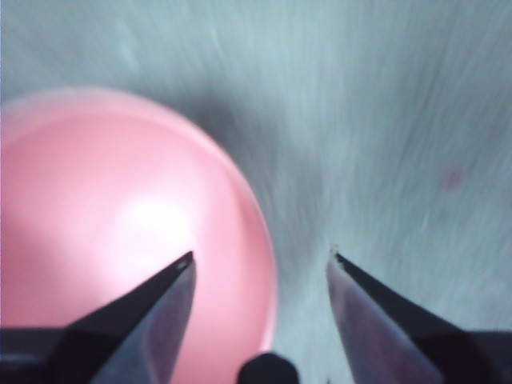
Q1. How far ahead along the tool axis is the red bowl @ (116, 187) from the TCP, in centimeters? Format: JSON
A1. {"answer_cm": 6.2}

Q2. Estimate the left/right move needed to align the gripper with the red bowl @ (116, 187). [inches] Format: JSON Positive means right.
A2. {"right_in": -3.0}

